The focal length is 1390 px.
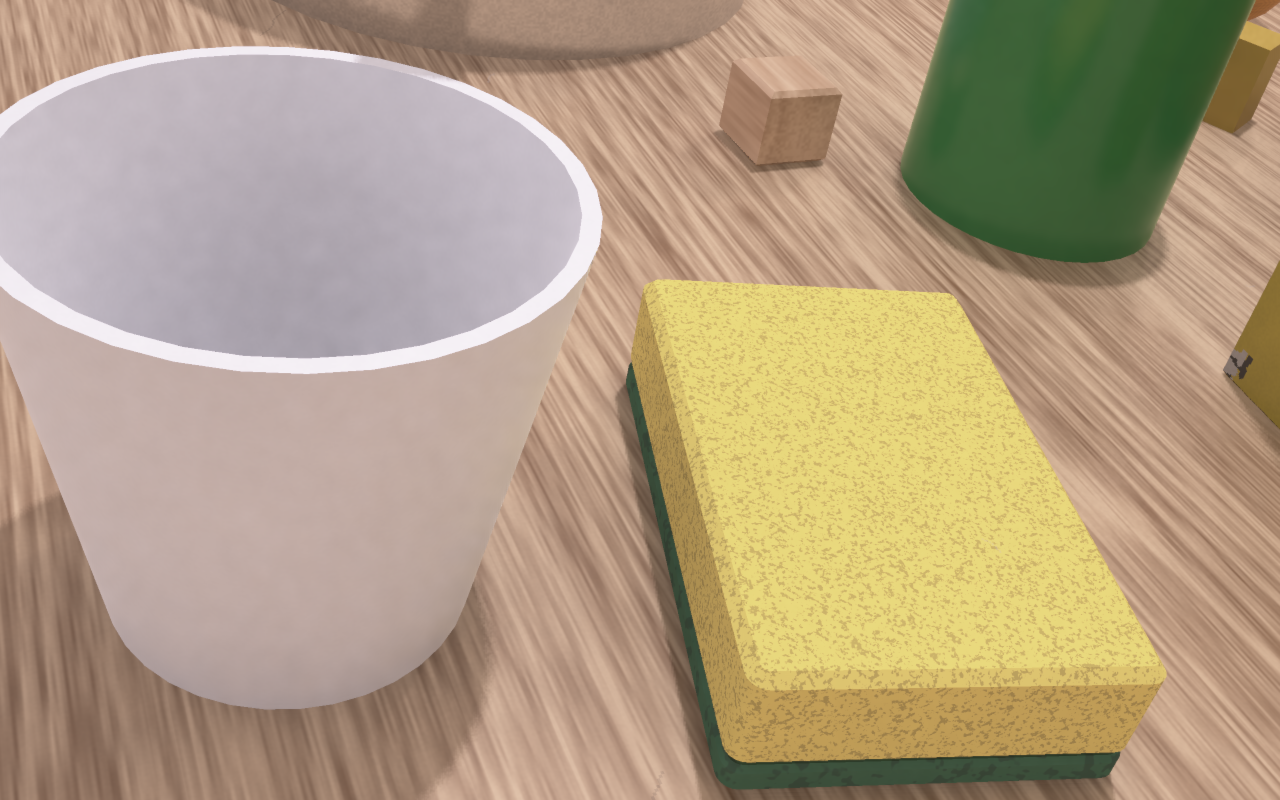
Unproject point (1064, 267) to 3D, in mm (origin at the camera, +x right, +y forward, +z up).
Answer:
(114, 374, 36)

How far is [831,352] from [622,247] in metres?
0.087

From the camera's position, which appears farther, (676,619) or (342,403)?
(676,619)

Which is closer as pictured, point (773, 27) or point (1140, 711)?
point (1140, 711)

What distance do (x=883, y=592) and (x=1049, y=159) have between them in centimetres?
17.7

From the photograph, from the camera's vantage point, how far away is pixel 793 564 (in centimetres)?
22.7

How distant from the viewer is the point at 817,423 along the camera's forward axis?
257mm

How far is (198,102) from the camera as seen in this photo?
0.227 meters

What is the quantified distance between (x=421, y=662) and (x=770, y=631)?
0.060 metres

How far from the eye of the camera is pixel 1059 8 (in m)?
0.339

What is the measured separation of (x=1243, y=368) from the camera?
338 millimetres

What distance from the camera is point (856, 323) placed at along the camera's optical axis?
286 millimetres

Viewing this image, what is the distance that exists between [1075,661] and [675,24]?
28.0 centimetres

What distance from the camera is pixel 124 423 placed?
174mm

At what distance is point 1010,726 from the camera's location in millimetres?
222

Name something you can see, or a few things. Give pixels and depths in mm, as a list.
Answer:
- sponge (873, 546): 233 mm
- block (779, 109): 381 mm

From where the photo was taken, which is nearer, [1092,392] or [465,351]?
[465,351]

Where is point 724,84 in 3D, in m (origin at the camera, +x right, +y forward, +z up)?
(0.026, 0.431, 0.098)
